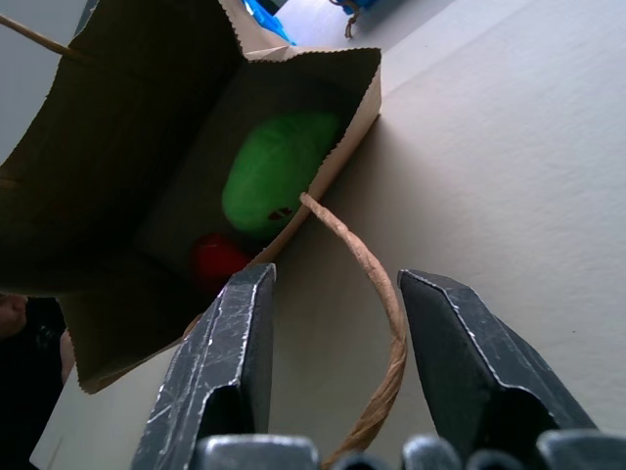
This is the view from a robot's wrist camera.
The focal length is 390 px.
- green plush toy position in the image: (275, 180)
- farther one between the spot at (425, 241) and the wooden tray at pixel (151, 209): can't see any wooden tray
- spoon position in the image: not in the image
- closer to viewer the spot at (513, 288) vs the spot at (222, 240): the spot at (513, 288)
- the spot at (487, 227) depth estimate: 160 mm
